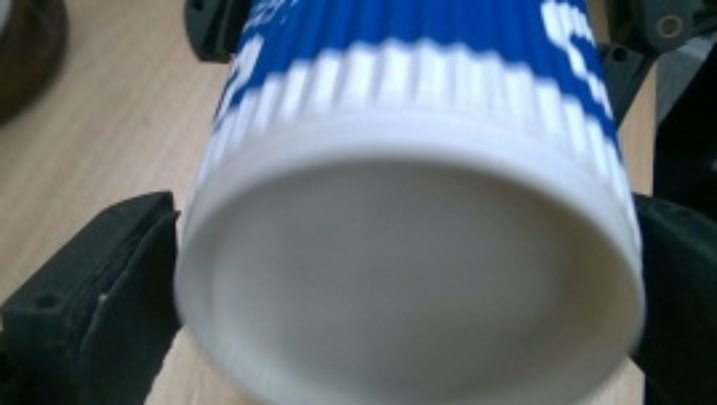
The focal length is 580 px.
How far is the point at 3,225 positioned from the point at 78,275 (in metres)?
0.133

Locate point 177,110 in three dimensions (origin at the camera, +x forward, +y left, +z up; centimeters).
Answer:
(20.7, 6.6, 3.4)

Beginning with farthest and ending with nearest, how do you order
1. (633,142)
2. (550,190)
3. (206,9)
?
(633,142) → (206,9) → (550,190)

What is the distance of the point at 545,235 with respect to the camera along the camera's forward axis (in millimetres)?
63

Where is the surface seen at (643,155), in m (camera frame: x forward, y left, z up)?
(0.243, -0.117, 0.019)

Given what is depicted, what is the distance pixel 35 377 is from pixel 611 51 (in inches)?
4.77

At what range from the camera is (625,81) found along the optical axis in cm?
12.5

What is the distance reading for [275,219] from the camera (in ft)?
0.240

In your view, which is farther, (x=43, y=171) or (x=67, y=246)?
(x=43, y=171)

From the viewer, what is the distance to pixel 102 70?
0.208m

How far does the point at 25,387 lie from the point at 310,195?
0.127 ft

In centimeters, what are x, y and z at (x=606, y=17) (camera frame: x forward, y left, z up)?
(13.4, -5.6, 4.2)

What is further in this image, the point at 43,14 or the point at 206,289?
the point at 43,14

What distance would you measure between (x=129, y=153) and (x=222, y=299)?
135 millimetres

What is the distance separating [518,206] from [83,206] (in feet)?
0.529

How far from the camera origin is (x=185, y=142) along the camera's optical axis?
7.93 inches

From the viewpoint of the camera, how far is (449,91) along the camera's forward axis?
0.224 feet

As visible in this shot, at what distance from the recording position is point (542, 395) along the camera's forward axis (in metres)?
0.089

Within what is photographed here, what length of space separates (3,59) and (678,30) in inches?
7.79

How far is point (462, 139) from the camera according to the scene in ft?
0.209

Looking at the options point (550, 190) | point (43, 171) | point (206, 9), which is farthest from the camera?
point (43, 171)

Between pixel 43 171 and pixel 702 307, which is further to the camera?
pixel 43 171

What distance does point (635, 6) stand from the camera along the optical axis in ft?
0.398
